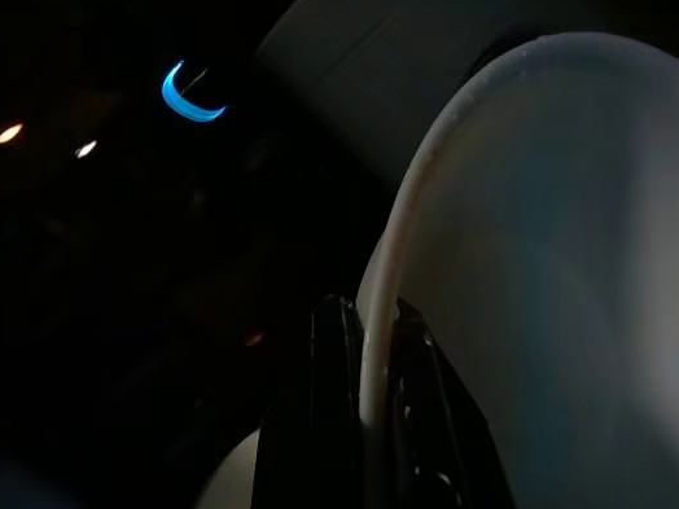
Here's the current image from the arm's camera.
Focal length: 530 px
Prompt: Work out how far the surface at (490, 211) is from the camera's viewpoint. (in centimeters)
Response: Around 13.0 cm.

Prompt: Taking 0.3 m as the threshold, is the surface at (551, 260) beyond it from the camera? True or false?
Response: False.

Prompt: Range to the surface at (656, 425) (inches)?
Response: I'd say 6.0 in.

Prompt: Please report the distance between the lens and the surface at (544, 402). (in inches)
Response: Somewhere near 5.6 in.

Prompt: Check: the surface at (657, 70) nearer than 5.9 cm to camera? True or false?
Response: False.

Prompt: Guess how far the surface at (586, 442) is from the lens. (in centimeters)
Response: About 14.7 cm.

